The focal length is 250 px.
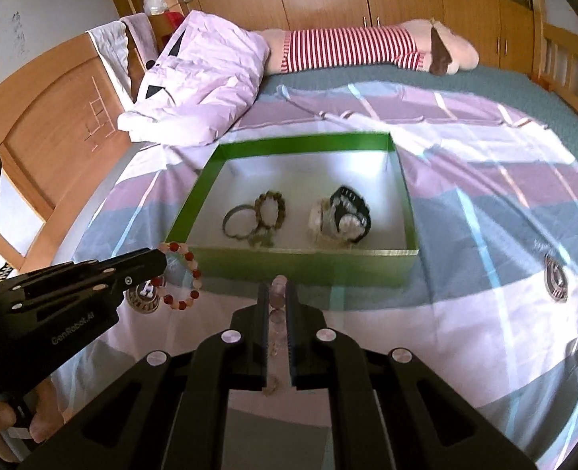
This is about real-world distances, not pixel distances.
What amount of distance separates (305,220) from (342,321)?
150mm

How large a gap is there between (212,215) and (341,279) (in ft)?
0.71

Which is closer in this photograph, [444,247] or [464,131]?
[444,247]

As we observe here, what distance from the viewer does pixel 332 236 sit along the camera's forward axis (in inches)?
11.12

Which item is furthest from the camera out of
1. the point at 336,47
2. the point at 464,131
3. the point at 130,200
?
the point at 336,47

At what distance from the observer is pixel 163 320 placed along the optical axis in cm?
28.1

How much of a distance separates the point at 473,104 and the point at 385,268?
58.6cm

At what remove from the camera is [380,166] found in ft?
1.18

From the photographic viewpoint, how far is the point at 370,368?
0.06 metres

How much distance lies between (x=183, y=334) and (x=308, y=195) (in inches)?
10.33

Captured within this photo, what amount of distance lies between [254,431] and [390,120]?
1.911 feet

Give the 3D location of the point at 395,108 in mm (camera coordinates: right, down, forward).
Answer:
(258, -298, 491)

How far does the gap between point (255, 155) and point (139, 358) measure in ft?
1.16

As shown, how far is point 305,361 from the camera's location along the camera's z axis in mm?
68

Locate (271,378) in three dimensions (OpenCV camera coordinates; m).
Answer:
(-0.017, 0.147, 0.221)

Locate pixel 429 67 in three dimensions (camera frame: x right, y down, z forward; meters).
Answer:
(0.522, -0.599, 0.628)

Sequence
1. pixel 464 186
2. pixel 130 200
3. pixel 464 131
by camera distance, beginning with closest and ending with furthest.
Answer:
pixel 464 186
pixel 464 131
pixel 130 200

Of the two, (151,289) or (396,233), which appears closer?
(396,233)

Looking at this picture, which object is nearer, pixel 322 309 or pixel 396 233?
pixel 322 309

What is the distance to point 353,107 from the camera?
20.60 inches

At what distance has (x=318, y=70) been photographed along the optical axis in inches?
30.28

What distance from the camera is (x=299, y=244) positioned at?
31.4 centimetres

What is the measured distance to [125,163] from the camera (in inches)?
24.19
